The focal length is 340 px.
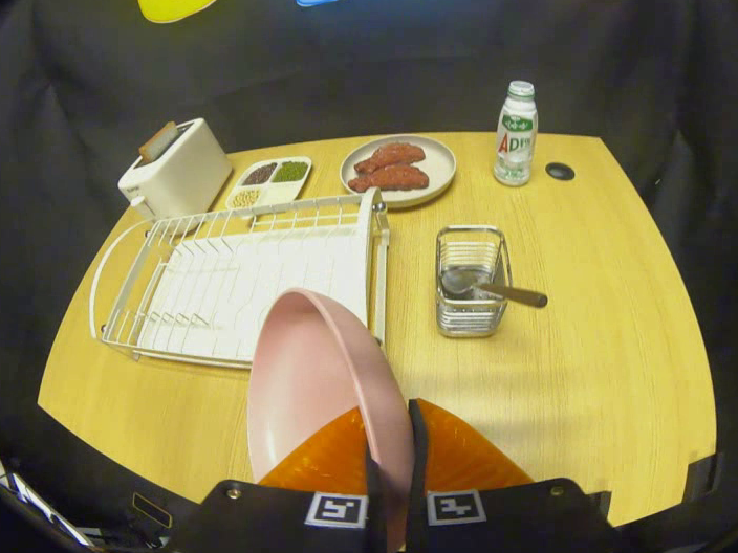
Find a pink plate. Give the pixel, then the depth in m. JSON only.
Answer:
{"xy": [308, 380], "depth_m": 0.221}

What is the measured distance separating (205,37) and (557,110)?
0.768 m

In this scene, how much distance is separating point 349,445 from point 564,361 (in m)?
0.303

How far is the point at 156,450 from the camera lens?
0.324 m

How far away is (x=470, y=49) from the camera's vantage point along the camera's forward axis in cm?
47.4

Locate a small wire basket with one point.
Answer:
[472,284]

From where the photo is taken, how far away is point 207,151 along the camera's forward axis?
1.952ft

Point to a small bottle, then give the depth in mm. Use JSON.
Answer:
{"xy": [516, 133], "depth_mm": 414}

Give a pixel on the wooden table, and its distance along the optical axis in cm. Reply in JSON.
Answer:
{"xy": [595, 380], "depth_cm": 29.1}

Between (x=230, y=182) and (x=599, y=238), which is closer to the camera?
(x=599, y=238)

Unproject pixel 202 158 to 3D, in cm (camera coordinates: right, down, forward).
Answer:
(-33.3, -26.1, 58.5)

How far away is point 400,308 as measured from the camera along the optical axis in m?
0.408

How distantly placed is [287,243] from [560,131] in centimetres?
61.4

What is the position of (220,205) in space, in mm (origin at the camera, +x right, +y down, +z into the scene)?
(-297, -158, 626)

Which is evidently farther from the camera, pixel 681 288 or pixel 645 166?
pixel 645 166

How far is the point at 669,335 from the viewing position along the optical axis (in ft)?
0.974

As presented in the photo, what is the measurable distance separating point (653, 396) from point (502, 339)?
7.89 inches

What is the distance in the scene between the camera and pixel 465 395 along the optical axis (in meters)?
0.317

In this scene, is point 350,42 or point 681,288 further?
point 350,42

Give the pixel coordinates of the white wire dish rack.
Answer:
(239, 281)

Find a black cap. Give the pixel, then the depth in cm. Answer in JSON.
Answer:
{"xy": [561, 173], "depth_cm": 50.8}

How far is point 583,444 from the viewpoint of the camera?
0.816 ft

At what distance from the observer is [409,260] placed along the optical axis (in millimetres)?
456
